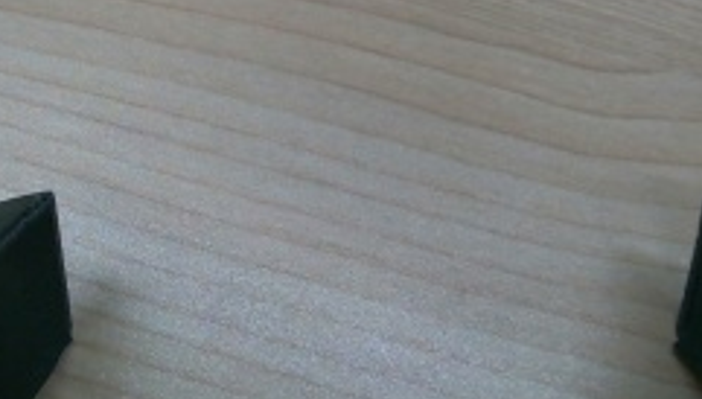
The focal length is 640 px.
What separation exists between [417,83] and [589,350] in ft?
0.175

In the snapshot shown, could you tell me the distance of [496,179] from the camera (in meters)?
0.109

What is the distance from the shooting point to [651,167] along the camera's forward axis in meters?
0.111

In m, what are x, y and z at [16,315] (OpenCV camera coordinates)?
(-0.037, 0.013, 0.069)

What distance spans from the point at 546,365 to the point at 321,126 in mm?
53

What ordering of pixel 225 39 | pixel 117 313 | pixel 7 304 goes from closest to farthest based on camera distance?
1. pixel 7 304
2. pixel 117 313
3. pixel 225 39

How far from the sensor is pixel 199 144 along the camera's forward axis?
0.109 m

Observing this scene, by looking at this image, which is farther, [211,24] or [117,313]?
[211,24]

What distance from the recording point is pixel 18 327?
6.9 centimetres

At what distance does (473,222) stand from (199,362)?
0.160ft

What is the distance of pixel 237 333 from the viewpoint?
97mm

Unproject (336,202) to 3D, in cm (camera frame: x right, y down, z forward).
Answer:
(-0.3, 0.0, 10.6)

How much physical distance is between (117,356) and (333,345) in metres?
0.033

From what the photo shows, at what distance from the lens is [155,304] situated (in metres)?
0.098

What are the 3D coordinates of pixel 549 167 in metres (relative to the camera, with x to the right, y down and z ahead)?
(0.034, -0.006, 0.111)

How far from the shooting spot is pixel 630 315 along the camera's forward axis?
0.101m

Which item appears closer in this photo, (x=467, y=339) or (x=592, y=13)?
(x=467, y=339)

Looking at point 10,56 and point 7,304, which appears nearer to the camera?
point 7,304

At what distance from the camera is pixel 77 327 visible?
9.6 cm

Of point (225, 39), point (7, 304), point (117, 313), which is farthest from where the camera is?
point (225, 39)

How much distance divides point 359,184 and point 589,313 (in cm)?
4.1

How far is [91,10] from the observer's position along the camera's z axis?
0.394 feet
